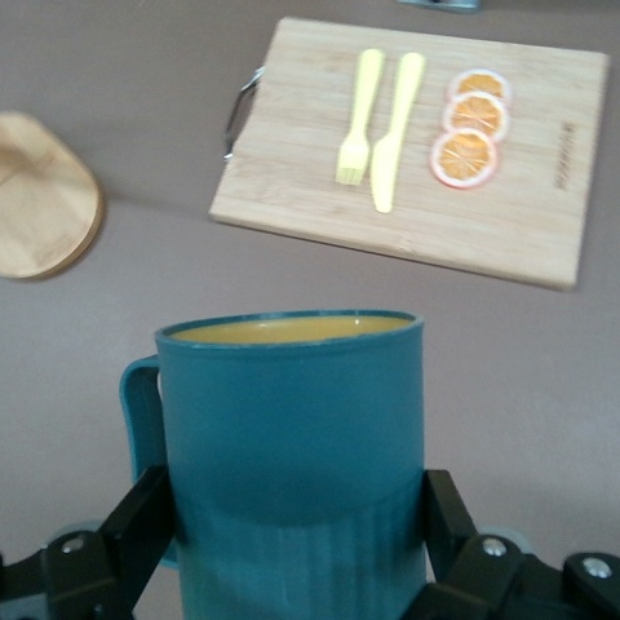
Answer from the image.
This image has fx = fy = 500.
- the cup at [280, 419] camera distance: 11.0 centimeters.
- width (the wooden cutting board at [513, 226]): 32.2 centimeters.
